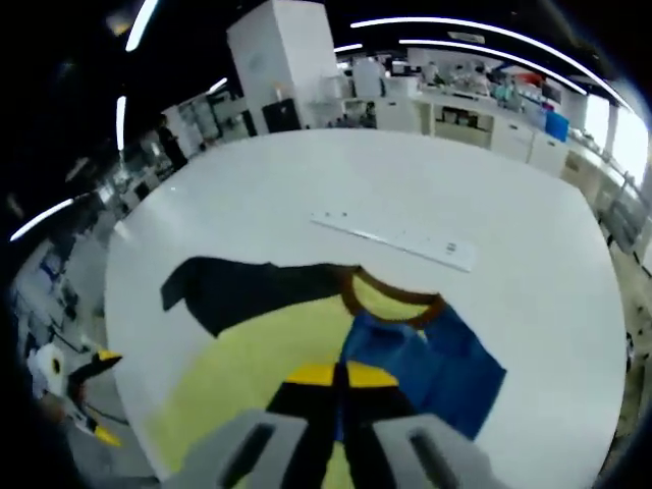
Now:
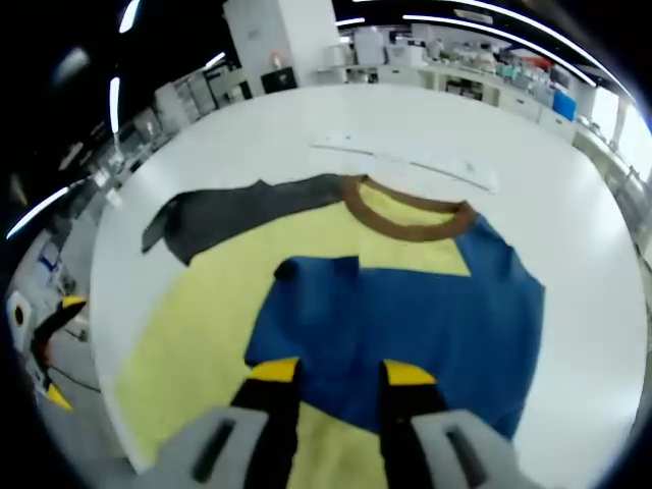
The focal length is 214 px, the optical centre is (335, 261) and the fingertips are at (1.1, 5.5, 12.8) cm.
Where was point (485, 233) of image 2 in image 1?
[452, 323]
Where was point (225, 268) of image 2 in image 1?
[248, 346]
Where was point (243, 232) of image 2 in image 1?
[260, 315]
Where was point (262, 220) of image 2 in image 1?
[274, 306]
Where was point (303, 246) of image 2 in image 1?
[308, 335]
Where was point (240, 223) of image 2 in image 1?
[256, 305]
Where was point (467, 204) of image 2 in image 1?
[440, 296]
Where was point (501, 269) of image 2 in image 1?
[462, 358]
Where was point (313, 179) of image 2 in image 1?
[315, 268]
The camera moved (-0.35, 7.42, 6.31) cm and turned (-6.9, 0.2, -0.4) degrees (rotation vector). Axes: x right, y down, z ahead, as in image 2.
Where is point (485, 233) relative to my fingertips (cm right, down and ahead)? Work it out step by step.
Match in image 1: (452, 323)
Lens distortion: too large to triangulate
Estimated depth ≈ 16.8 cm
Right of the camera ≈ 14.3 cm
Down from the camera ≈ -2.7 cm
Offset = (right, down, depth) - fingertips = (14.3, -2.7, 16.8) - (1.1, 5.5, 12.8) = (13.2, -8.2, 4.0) cm
Would the fingertips close on that exact spot? no
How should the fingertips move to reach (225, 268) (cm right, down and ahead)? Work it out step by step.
Match in image 1: (248, 346)
Lens distortion: too large to triangulate
Estimated depth ≈ 20.2 cm
Right of the camera ≈ -11.5 cm
Down from the camera ≈ 0.7 cm
Offset = (right, down, depth) - fingertips = (-11.5, 0.7, 20.2) - (1.1, 5.5, 12.8) = (-12.6, -4.8, 7.4) cm
Would the fingertips close on that exact spot? no
